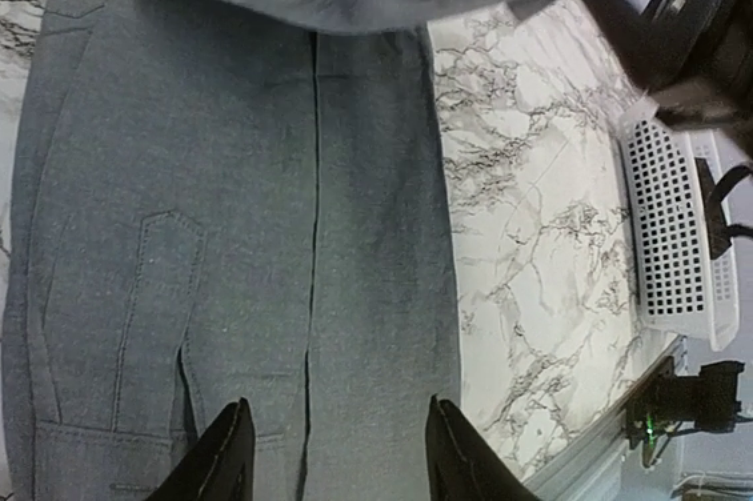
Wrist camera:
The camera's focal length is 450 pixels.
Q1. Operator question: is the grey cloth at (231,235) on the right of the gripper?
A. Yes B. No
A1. B. No

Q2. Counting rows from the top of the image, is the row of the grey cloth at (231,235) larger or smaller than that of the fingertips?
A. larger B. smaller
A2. B. smaller

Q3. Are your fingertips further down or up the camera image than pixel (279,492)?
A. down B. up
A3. B. up

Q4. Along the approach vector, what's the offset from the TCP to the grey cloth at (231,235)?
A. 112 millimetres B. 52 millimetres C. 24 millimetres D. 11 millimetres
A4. A. 112 millimetres

